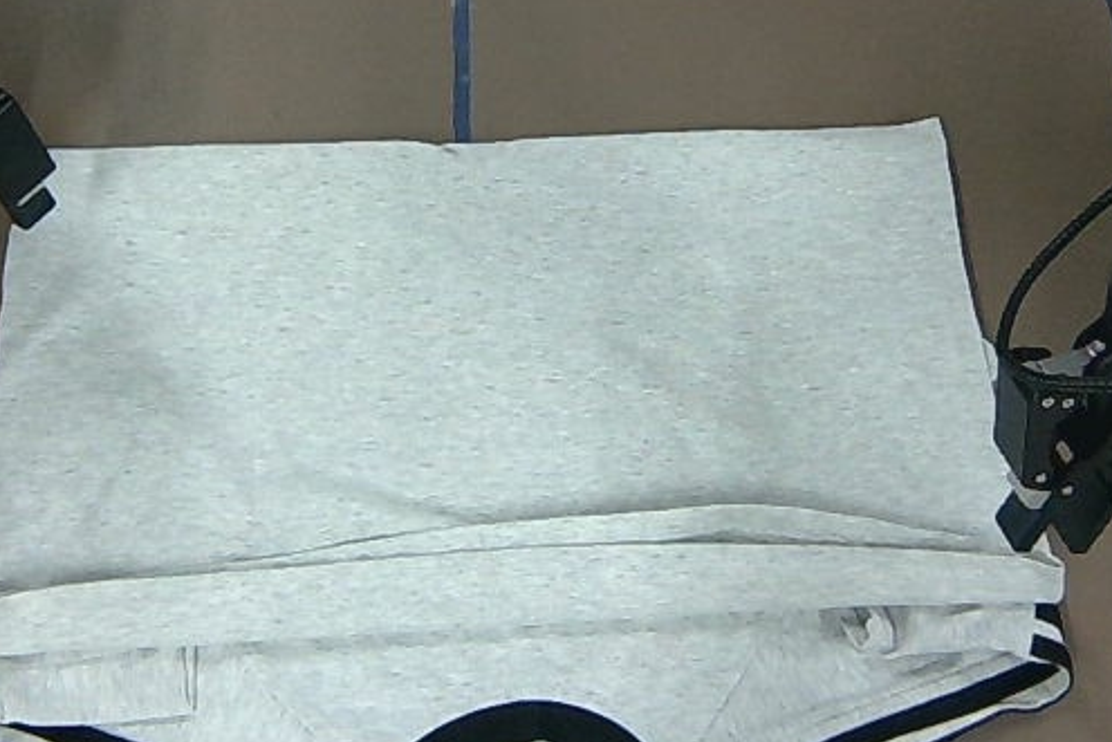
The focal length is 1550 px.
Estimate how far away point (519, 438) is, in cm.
81.6
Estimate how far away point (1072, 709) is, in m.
0.78
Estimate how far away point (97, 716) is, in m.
0.75
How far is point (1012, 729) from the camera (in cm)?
77.3
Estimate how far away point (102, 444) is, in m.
0.79
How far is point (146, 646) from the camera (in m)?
0.76
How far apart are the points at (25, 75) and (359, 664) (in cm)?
39.2
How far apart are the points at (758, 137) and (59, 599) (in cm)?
44.5
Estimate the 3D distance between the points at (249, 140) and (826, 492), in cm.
37.5
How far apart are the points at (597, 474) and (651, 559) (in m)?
0.06
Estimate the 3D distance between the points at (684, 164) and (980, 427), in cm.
21.5
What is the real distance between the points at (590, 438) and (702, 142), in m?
0.18
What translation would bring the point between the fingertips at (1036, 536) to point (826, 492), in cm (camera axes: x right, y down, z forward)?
-7.4, 0.4, 11.8
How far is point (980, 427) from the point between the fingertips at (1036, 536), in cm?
14.2
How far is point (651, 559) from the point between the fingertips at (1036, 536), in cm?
19.0
